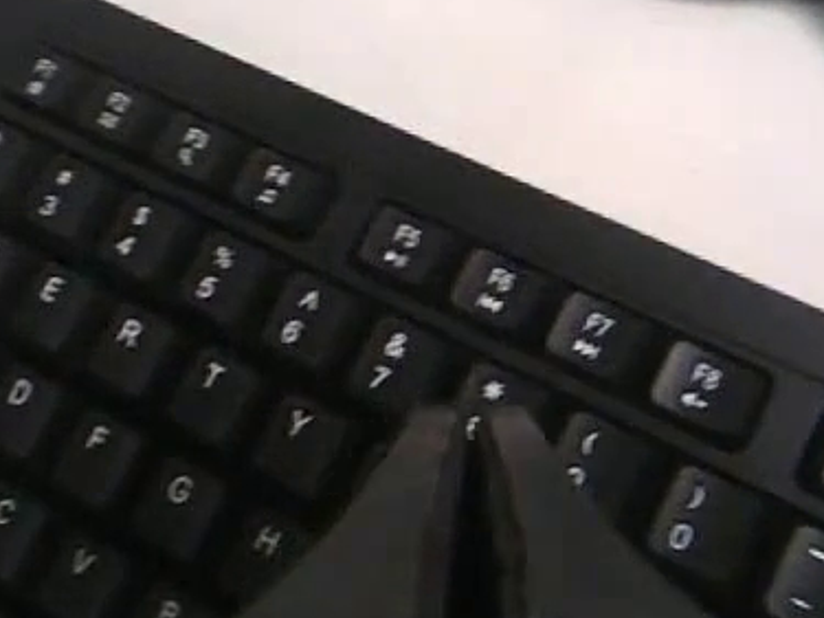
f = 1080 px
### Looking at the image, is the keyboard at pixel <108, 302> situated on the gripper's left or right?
Left.

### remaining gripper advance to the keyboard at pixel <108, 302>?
3.5in.

